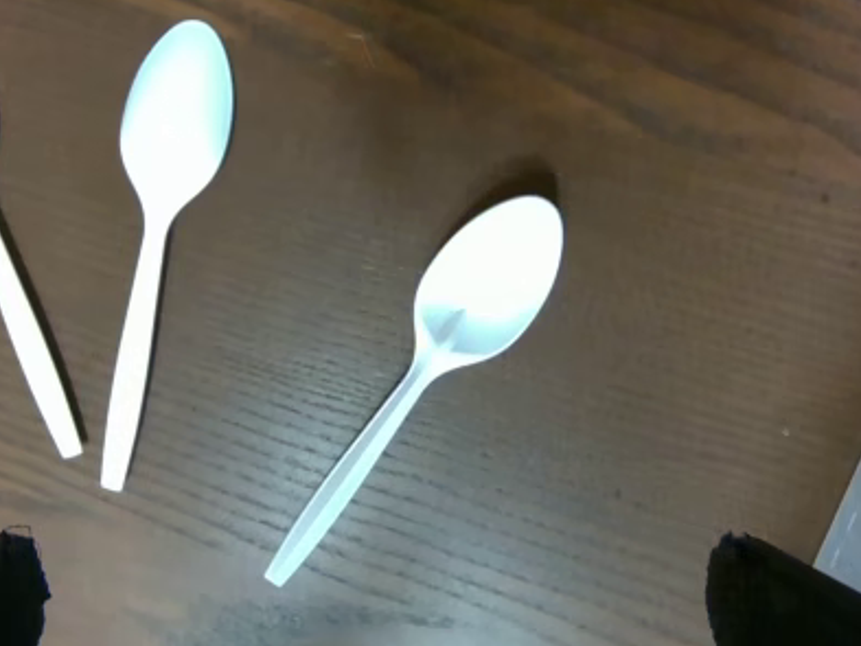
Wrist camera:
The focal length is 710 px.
Operator: With a tolerance of 2 cm, is the gripper pointed at the white plastic spoon near (489, 277)? (Y/N)
Robot: N
Operator: Along the approach axis only, how far from the fingertips to the white plastic spoon near (489, 277)? A rough figure will do. Reply in plain English.
Robot: Measured along the approach axis, the fingertips are short of the white plastic spoon near (489, 277) by 14 cm.
